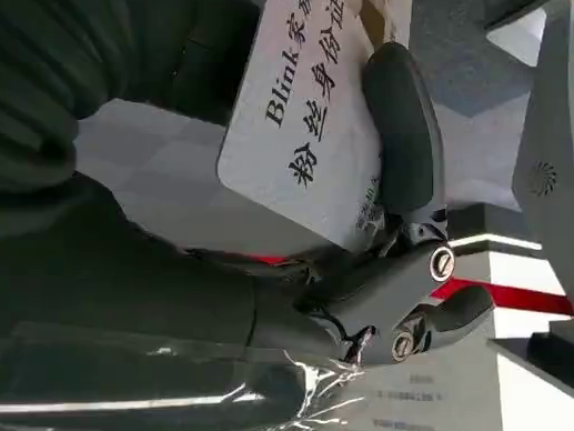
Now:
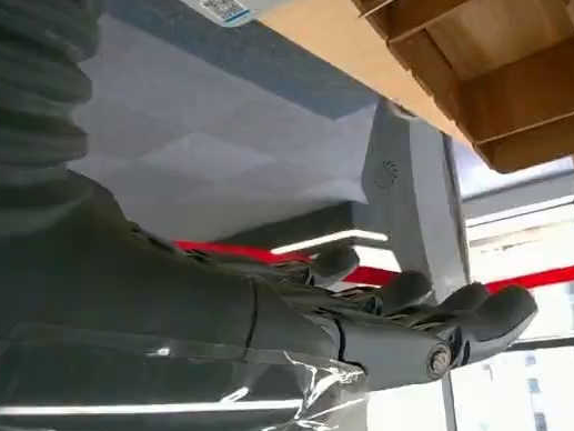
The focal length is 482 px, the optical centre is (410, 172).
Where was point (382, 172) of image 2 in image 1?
[538, 176]
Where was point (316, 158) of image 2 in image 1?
[450, 158]
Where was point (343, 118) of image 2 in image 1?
[481, 115]
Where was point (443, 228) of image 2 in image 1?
out of view
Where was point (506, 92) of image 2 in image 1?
out of view
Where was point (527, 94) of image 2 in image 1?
out of view
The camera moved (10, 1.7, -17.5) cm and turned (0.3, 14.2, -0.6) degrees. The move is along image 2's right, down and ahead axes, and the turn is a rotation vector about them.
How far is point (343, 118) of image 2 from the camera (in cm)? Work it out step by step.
In image 1: (481, 115)
Lens distortion: small
Corrected for the turn = (481, 115) rotated by (-0.3, -14.2, 0.6) degrees = (361, 118)
Disparity in x = 361 − 343 = 18 px
Pixels from centre = 361 − 410 = -49 px
Depth = (focal length × move right − pixels from centre × move ahead) ÷ disparity = (482 × 10 − (-49) × (-17.5)) ÷ 18 = (4820 − 857.5) ÷ 18 = 3962.5 ÷ 18 = 220.1 cm
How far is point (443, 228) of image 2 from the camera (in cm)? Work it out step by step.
In image 1: out of view, so can't triangulate
Depth ≈ 148.6 cm
